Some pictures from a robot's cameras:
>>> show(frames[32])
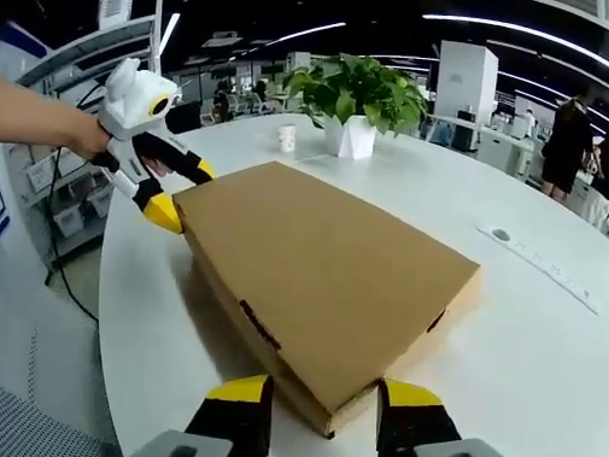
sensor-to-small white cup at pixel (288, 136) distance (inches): 28.8
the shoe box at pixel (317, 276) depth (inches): 5.7
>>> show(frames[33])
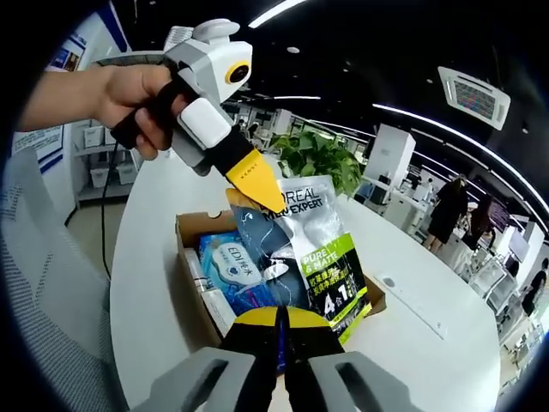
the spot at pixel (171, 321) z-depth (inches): 7.8
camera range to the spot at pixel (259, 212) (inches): 5.0
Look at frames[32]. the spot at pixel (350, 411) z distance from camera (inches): 3.7
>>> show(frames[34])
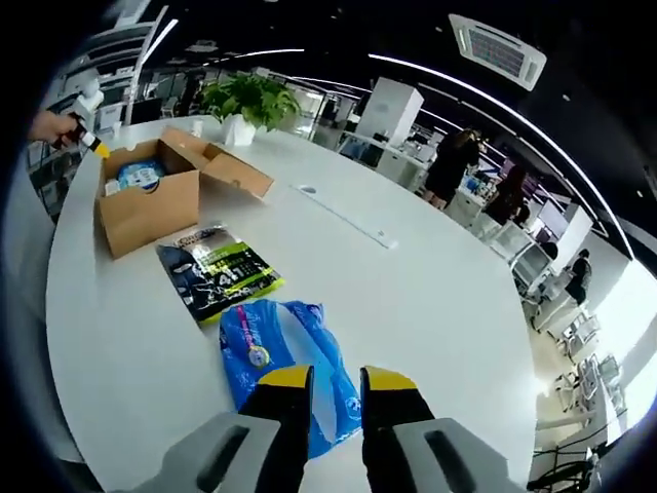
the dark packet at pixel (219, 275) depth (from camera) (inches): 9.2
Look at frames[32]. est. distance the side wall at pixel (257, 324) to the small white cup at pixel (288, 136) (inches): 27.3
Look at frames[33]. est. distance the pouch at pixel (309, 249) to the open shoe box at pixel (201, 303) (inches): 6.3
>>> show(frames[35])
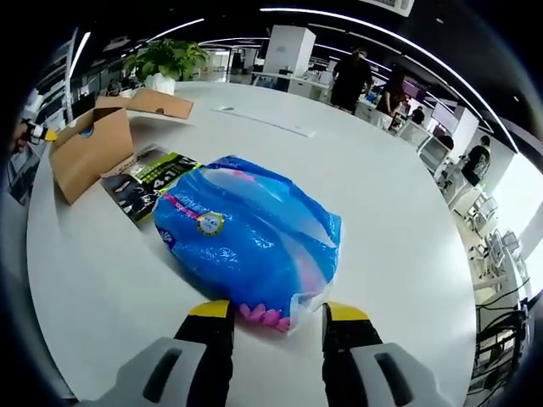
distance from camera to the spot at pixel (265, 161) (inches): 10.2
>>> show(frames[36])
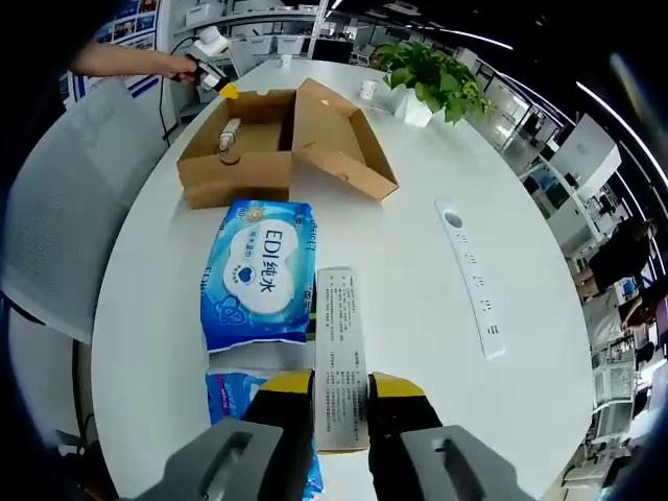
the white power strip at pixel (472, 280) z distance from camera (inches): 12.5
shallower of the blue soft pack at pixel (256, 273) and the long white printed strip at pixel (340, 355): long white printed strip
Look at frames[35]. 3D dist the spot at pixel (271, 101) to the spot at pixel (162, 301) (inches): 27.7
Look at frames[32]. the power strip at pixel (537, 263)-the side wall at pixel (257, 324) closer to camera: side wall
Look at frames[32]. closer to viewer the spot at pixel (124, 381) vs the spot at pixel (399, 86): spot at pixel (124, 381)
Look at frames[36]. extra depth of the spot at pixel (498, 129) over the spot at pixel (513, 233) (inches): 113.6
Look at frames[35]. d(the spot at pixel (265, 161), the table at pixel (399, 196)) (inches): 10.0
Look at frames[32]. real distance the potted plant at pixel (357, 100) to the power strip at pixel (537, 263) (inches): 20.9
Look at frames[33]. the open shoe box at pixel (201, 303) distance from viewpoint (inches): 7.8
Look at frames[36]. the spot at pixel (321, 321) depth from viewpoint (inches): 4.9
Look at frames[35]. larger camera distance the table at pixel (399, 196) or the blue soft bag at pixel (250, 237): table
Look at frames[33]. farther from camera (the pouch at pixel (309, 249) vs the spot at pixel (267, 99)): spot at pixel (267, 99)
